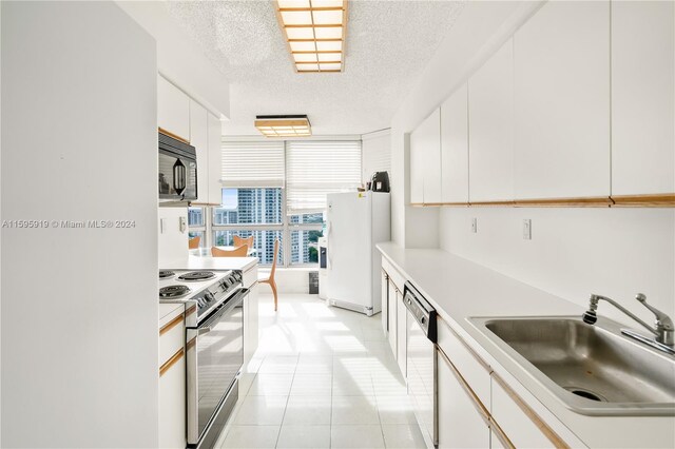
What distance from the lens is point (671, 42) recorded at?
75 centimetres

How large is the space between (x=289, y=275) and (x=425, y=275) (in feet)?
11.6

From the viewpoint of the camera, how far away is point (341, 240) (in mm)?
4363

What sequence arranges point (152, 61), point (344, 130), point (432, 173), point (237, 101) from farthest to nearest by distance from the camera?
point (344, 130) → point (237, 101) → point (432, 173) → point (152, 61)

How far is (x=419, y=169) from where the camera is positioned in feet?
10.0

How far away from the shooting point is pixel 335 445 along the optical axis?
1.88 meters

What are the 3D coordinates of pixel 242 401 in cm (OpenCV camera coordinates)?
(-69, 128, 231)

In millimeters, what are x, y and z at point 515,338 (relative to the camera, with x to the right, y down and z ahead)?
(695, 448, 1248)

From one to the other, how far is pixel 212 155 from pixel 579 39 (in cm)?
262

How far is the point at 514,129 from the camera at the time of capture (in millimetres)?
1415

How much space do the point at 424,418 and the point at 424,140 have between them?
2.16m

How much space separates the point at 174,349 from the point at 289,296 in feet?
11.9

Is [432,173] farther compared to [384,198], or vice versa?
[384,198]

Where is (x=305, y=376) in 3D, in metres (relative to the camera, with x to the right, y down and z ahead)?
(-0.27, 1.27, 2.66)

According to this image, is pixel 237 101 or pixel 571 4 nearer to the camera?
pixel 571 4

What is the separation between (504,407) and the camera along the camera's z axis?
0.94 metres

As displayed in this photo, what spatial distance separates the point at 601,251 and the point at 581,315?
279mm

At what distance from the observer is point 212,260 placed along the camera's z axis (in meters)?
2.83

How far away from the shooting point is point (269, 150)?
17.6ft

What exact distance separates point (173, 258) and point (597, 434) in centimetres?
288

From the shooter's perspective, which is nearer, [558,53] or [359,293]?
[558,53]

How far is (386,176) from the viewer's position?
4434 mm

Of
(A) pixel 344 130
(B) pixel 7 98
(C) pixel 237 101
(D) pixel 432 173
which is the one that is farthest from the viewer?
(A) pixel 344 130
